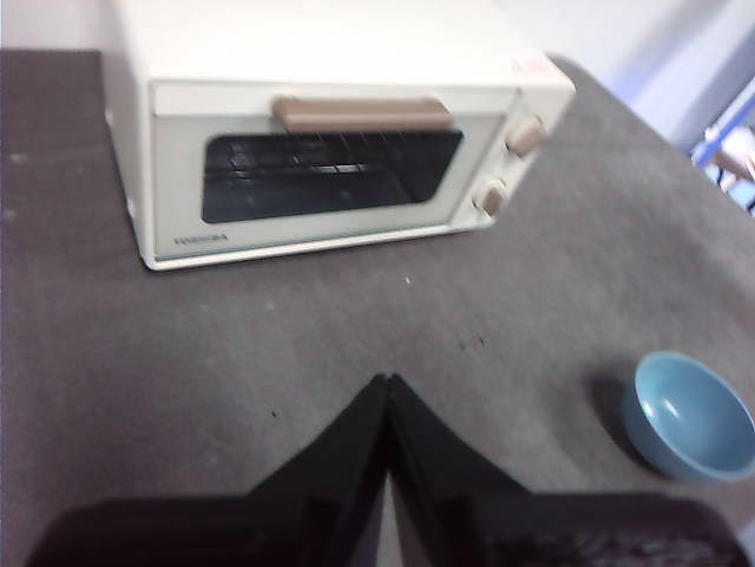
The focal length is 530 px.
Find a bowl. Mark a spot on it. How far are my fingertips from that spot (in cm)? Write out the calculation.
Where the fingertips would meet: pixel (390, 413), depth ≈ 12.3 cm
Bowl: pixel (687, 416), depth ≈ 50.9 cm
Ahead = object depth - fingertip depth = 50.9 - 12.3 = 38.6 cm
Right of the fingertips ≈ 28.3 cm
Down from the fingertips ≈ 9.5 cm
Distance = sqrt(ahead^2 + right^2 + down^2) = sqrt(38.6^2 + 28.3^2 + 9.5^2) = 48.8 cm
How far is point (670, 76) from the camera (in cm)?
134.1
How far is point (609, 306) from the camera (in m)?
0.610
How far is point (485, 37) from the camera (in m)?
0.487
